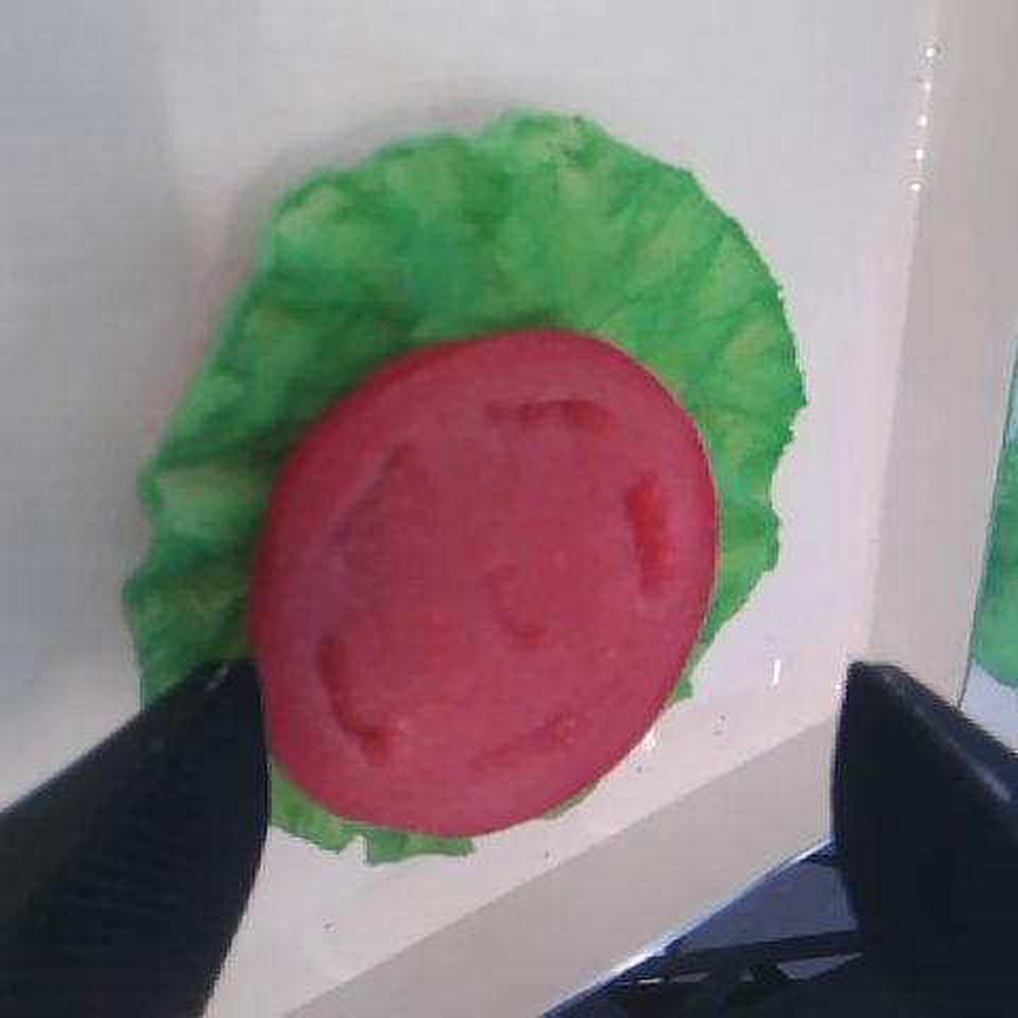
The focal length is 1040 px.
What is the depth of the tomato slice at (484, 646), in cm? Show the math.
Real size ≈ 7.9 cm
Endpoints: (484, 338), (484, 834)
Size in pixels = 834 - 338 = 496 px
Depth = focal length × real size / size in pixels = 1040 × 7.9 / 496 = 16.6 cm
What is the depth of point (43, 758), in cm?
15.5
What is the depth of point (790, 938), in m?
0.49
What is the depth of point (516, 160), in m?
0.15
